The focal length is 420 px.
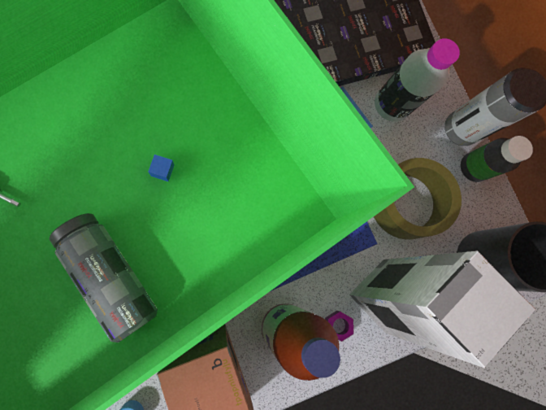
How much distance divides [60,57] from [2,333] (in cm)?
36.5

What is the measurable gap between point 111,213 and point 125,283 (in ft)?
0.359

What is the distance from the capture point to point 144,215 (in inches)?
21.31

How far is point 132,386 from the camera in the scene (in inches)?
12.12

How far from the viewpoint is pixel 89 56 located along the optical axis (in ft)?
1.859

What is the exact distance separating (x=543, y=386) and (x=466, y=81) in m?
1.267

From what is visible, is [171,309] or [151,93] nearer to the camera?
[171,309]

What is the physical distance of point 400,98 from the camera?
0.546 meters

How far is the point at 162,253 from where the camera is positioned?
1.760ft

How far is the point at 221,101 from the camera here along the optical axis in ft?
1.902

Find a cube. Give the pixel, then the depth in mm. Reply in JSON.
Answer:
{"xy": [161, 167], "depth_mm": 530}

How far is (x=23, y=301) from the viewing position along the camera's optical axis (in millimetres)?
506

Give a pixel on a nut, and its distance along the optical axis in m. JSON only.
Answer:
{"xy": [348, 322], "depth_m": 0.540}

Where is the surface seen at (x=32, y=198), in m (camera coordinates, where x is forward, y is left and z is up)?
(0.527, 0.311, 0.008)

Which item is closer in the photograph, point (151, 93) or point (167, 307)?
point (167, 307)

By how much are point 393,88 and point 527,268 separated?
0.938ft

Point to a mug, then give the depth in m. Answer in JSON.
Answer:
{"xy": [530, 254], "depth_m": 0.561}

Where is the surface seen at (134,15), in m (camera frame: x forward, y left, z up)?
(0.578, 0.194, 0.264)

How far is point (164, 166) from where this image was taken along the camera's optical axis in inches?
20.90
